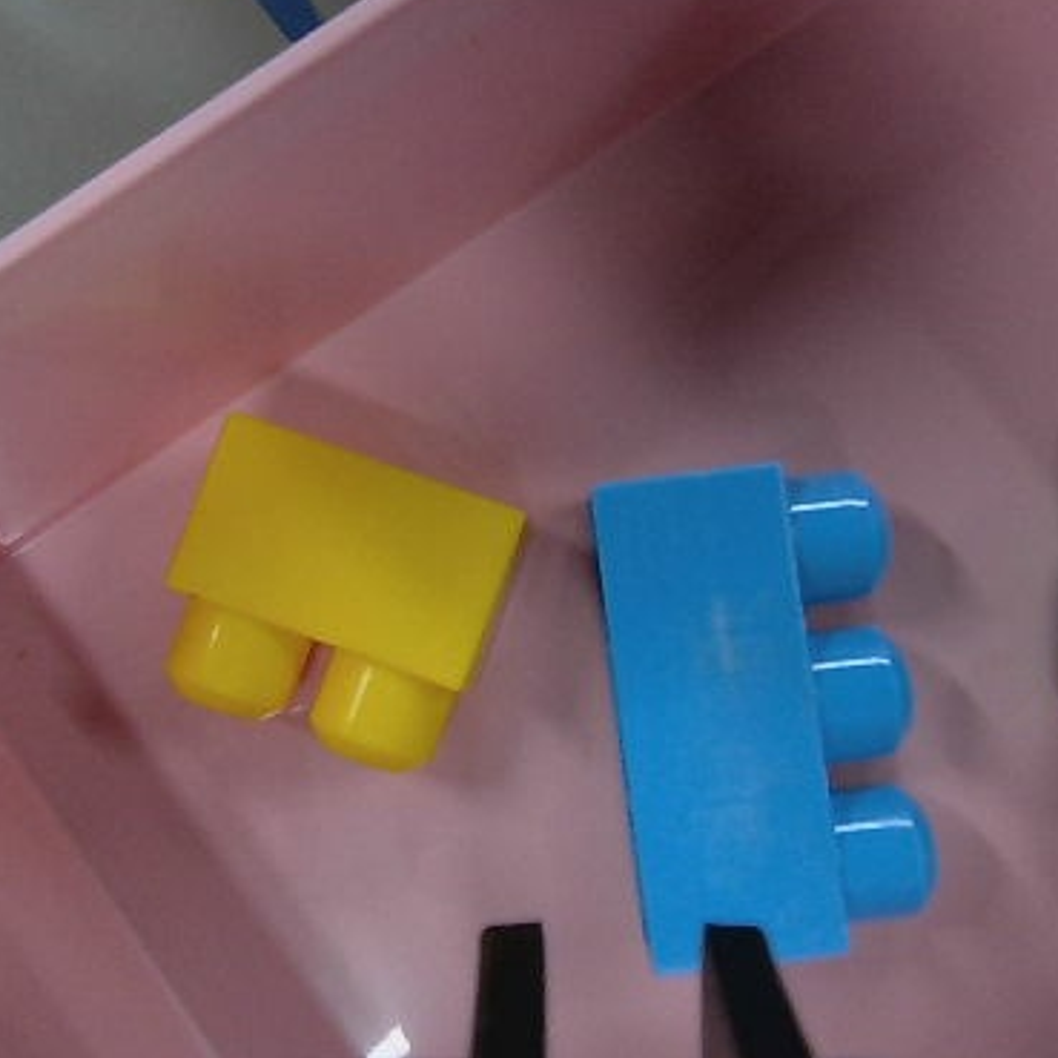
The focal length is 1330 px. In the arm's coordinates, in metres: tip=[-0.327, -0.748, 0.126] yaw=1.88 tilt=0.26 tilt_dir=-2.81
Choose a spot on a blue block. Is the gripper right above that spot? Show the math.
Blue block: at (741, 703)
Going straight down, the gripper lands at: (604, 866)
Offset right in the image ≈ 0.026 m
Offset up in the image ≈ 0.035 m
Image right, in the arm's axes = (cos(yaw), sin(yaw)) = (cos(1.88), sin(1.88)) = (-0.304, 0.953)
Image up, in the arm's axes = (-sin(yaw), cos(yaw)) = (-0.953, -0.304)
Move = offset right * image right + offset up * image up = 0.026 * (-0.304, 0.953) + 0.035 * (-0.953, -0.304) = (-0.041, 0.014) m
Goal = tip + move = (-0.327, -0.748) + (-0.041, 0.014) = (-0.368, -0.734) m
Distance to move = sqrt((-0.041)^2 + 0.014^2) = 0.043 m
Lined up (within 0.02 m)? 0.043 >= 0.02, so no
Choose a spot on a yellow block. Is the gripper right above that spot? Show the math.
Yellow block: at (359, 554)
Going straight down, the gripper lands at: (604, 866)
Offset right in the image ≈ -0.048 m
Offset up in the image ≈ 0.065 m
Image right, in the arm's axes = (cos(yaw), sin(yaw)) = (cos(1.88), sin(1.88)) = (-0.304, 0.953)
Image up, in the arm's axes = (-sin(yaw), cos(yaw)) = (-0.953, -0.304)
Move = offset right * image right + offset up * image up = -0.048 * (-0.304, 0.953) + 0.065 * (-0.953, -0.304) = (-0.047, -0.066) m
Goal = tip + move = (-0.327, -0.748) + (-0.047, -0.066) = (-0.374, -0.814) m
Distance to move = sqrt((-0.047)^2 + (-0.066)^2) = 0.081 m
Lined up (within 0.02 m)? 0.081 >= 0.02, so no
